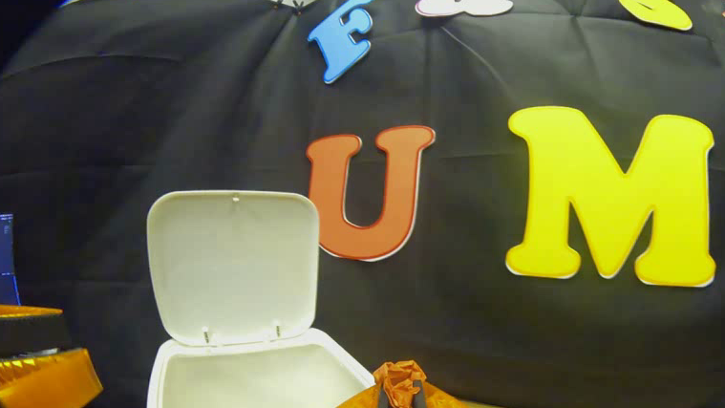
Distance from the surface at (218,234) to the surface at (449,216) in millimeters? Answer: 361
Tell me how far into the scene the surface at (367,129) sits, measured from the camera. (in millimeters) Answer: 646
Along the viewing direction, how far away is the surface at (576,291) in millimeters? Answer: 352
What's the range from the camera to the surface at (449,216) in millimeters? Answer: 502
